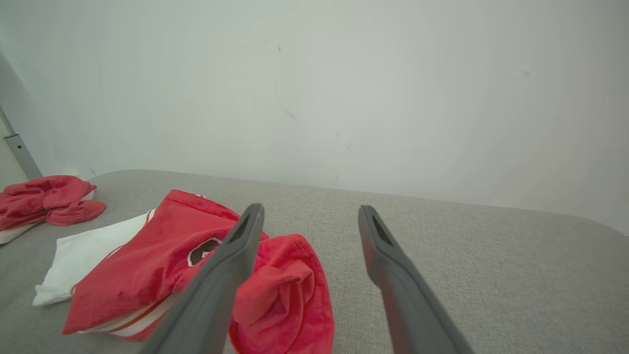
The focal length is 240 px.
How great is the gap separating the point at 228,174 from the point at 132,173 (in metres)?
0.288

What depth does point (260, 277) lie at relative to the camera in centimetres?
16.8

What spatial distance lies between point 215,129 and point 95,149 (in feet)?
1.892

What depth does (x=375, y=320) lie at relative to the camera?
0.215 metres

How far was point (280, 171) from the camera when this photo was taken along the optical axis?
759 mm

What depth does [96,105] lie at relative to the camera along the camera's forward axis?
81.7 centimetres

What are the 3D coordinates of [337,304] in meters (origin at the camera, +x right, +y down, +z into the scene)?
(0.024, 0.122, 0.229)

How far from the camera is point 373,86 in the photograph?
58.5 cm

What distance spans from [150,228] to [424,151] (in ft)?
1.993

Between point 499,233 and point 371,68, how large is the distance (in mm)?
429

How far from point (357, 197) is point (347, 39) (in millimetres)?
374

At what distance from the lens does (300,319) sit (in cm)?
18.9

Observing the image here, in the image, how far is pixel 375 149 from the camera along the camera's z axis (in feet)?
2.151

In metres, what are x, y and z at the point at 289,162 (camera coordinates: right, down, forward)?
(-0.071, -0.043, 0.736)

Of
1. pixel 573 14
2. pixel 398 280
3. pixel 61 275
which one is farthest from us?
pixel 573 14

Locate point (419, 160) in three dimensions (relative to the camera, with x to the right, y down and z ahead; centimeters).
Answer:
(28.6, -4.2, 64.2)

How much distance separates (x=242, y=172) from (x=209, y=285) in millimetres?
753

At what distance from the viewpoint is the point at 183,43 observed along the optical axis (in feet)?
2.118

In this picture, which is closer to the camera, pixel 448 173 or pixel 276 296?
pixel 276 296

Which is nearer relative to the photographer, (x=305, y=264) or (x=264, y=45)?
(x=305, y=264)

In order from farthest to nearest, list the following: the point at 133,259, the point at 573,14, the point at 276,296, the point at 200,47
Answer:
the point at 200,47, the point at 573,14, the point at 133,259, the point at 276,296

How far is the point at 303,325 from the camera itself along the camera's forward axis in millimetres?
197

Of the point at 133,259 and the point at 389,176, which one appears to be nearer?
the point at 133,259
